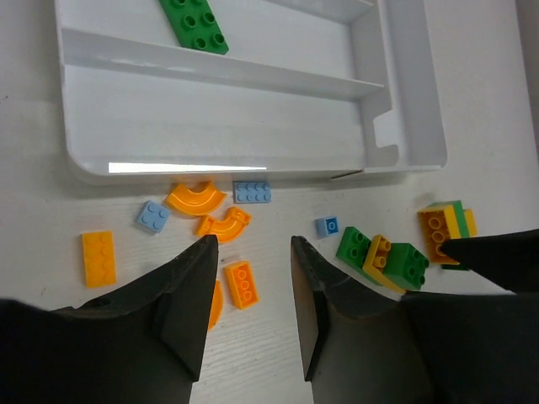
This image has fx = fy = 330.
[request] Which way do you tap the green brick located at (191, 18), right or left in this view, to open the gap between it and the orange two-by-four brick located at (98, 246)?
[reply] right
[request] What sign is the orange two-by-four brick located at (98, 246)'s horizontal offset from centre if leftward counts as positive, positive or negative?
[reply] positive
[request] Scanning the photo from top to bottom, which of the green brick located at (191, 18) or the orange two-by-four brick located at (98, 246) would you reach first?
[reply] the green brick
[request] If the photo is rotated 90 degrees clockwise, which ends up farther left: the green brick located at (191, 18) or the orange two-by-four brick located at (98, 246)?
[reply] the orange two-by-four brick
